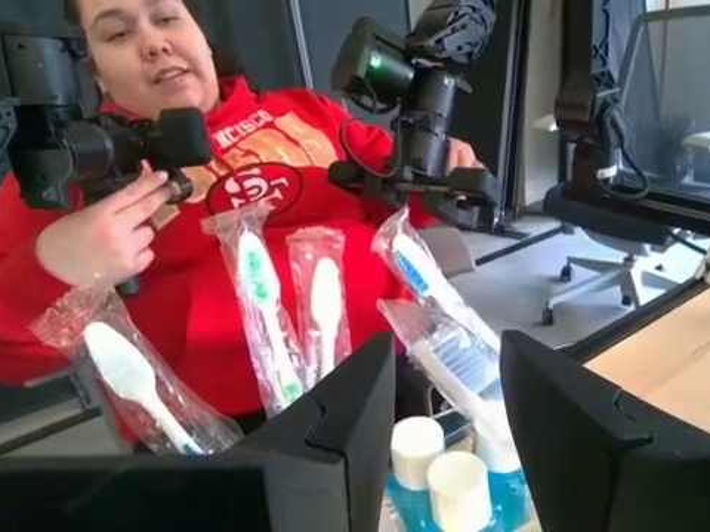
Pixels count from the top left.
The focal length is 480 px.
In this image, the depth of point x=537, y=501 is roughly 0.08 meters.
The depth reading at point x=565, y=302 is 1.93 meters.
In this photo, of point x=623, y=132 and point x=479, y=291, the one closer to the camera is point x=623, y=132.
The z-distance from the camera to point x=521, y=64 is 2.55 meters.
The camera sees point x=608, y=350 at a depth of 0.37 meters.
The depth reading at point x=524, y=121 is 2.68 meters.
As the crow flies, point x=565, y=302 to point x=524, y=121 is 1.25 meters.
